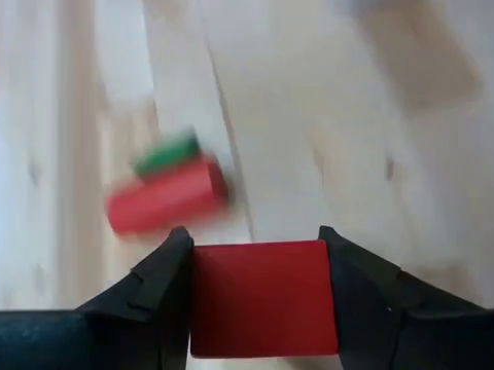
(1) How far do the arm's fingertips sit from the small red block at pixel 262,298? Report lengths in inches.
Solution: ~1.1 inches
